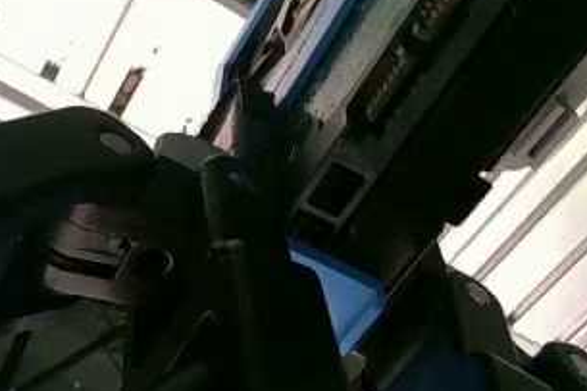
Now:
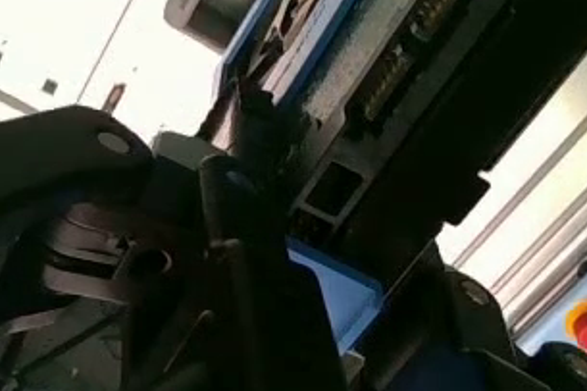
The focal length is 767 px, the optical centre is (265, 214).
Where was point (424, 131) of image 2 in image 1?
moved
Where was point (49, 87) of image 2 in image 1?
[49, 72]
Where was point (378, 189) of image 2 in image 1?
moved
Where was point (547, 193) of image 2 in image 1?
out of view
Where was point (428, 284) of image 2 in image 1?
on the gripper
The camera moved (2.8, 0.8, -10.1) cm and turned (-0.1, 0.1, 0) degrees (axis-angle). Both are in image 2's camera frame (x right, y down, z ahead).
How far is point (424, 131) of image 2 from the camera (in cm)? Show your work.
Same point in image 1: it moved, so can't triangulate
Depth by eye ≈ 11.4 cm
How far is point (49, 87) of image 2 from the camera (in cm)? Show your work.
Same point in image 1: (49, 72)
Lens distortion: small
With the camera's turn undone = (49, 72) rotated by (0.1, -0.1, 0) degrees = (47, 71)
Parallax in y = 71 − 87 = -16 px
Pixels from centre = 71 − 214 = -143 px
Depth = (focal length × move down − pixels from centre × move ahead) / parallax = (767 × 0.8 − (-143) × (-10.1)) / (-16) = (613.6 − 1444.3) / (-16) = -830.7 / (-16) = 51.9 cm
